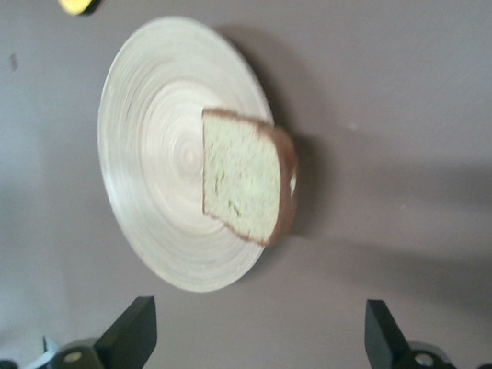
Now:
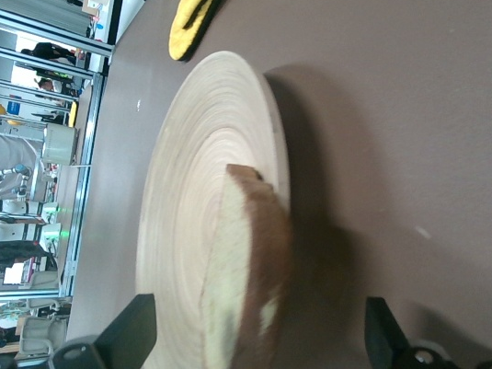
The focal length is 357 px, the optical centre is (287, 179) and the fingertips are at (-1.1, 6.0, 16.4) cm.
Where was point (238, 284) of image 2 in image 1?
[270, 174]
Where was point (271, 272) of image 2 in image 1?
[290, 162]
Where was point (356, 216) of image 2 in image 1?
[309, 126]
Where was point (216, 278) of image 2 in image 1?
[231, 184]
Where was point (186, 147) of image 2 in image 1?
[136, 101]
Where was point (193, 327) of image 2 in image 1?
[193, 234]
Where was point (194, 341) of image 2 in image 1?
[198, 242]
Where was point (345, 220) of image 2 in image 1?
[303, 130]
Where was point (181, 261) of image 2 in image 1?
[159, 194]
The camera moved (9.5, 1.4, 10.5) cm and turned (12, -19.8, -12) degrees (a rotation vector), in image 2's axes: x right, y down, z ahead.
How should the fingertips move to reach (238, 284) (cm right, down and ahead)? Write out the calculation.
In image 1: (270, 174)
Lens distortion: small
Corrected for the turn = (270, 174) rotated by (-12, 19.8, 12) degrees = (390, 261)
Shift in x = 390 - 238 = 152 px
Pixels from centre = 390 - 287 = 103 px
Depth = (focal length * move right - pixels from centre * move ahead) / shift = (357 * 9.5 - 103 * 10.5) / 152 = (3391.5 - 1081.5) / 152 = 2310 / 152 = 15.2 cm
Right of the camera = (x - centre x) * depth / focal length = (238 - 287) * 15.2 / 357 = -2.1 cm
Down from the camera = (y - centre y) * depth / focal length = (284 - 179) * 15.2 / 357 = 4.5 cm
From the fingertips = (right, down, depth) - fingertips = (-2.1, 4.5, 15.2) - (-1.1, 6.0, 16.4) = (-1.0, -1.5, -1.2) cm
Between the fingers? maybe
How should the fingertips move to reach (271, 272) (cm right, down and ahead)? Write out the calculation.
In image 1: (290, 162)
Lens distortion: small
Corrected for the turn = (290, 162) rotated by (-12, 19.8, 12) degrees = (415, 254)
Shift in x = 415 - 271 = 144 px
Pixels from centre = 415 - 287 = 128 px
Depth = (focal length * move right - pixels from centre * move ahead) / shift = (357 * 9.5 - 128 * 10.5) / 144 = (3391.5 - 1344) / 144 = 2047.5 / 144 = 14.2 cm
Right of the camera = (x - centre x) * depth / focal length = (271 - 287) * 14.2 / 357 = -0.6 cm
Down from the camera = (y - centre y) * depth / focal length = (272 - 179) * 14.2 / 357 = 3.7 cm
From the fingertips = (right, down, depth) - fingertips = (-0.6, 3.7, 14.2) - (-1.1, 6.0, 16.4) = (0.5, -2.3, -2.2) cm
Between the fingers? no
